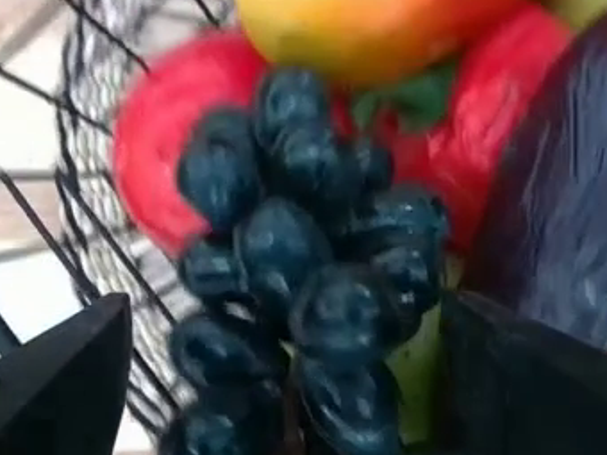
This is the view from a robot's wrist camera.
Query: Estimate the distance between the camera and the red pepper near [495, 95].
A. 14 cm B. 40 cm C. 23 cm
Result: A
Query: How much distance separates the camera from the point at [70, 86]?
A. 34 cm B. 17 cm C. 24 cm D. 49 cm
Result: C
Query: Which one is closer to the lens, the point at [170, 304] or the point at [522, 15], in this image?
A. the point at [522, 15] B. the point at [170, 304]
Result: A
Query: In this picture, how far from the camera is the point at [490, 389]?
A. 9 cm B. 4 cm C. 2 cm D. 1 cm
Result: A
